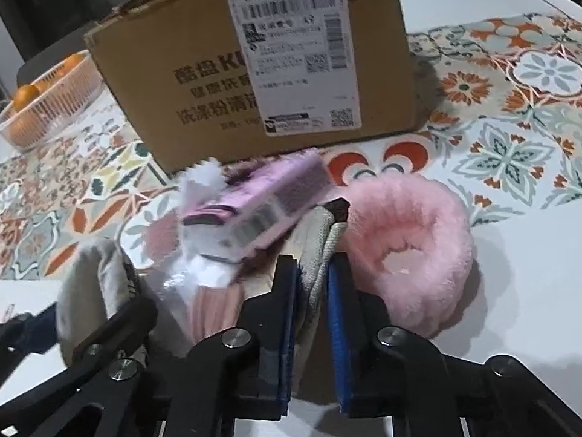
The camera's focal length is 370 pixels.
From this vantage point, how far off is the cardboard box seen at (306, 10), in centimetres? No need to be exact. The cardboard box seen at (306, 10) sits about 22 centimetres away.
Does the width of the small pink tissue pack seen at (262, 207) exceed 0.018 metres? Yes.
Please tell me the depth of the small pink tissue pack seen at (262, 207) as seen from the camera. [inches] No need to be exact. Maybe 6 inches.
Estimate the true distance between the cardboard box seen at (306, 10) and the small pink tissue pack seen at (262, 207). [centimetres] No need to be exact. It comes to 13 centimetres.
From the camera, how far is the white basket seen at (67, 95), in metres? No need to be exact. I'd say 0.54 metres.
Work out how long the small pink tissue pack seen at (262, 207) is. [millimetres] Around 73 millimetres long.
